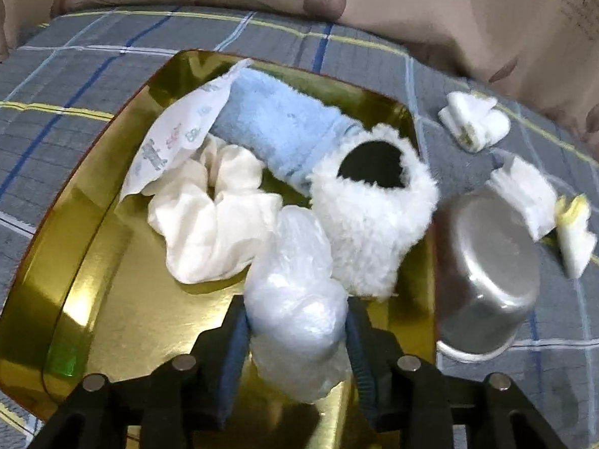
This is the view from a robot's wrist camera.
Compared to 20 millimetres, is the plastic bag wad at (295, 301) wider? yes
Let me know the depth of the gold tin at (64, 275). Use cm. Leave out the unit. 12.5
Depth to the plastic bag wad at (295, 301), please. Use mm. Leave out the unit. 105
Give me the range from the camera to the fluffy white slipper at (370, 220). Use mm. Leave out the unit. 137
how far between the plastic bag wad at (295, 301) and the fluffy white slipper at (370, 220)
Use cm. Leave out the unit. 5.5
